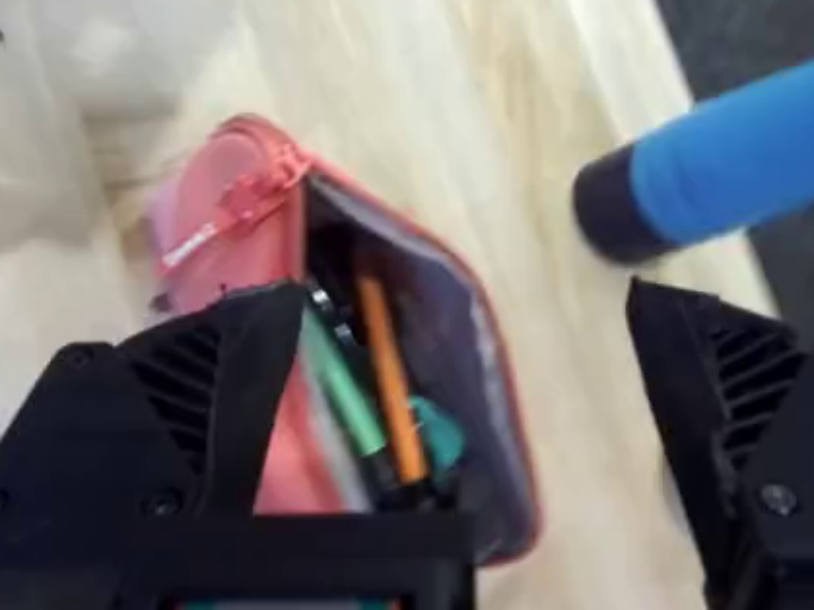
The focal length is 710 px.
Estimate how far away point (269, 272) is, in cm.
25.9
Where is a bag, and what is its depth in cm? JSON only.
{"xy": [232, 241], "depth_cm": 26.4}
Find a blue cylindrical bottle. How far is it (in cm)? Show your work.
Location: (766, 144)
Opposite edges: (740, 87), (787, 213)
Span in pixels = √((787 - 740)² + (213 - 87)²) = 134 px
True span ≈ 6.7 cm
Distance from the camera = focal length · true span / span in pixels = 710 · 6.7 / 134 = 35.5 cm
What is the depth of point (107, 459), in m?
0.115
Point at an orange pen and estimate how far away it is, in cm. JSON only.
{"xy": [387, 377], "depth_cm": 31.7}
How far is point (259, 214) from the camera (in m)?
0.261
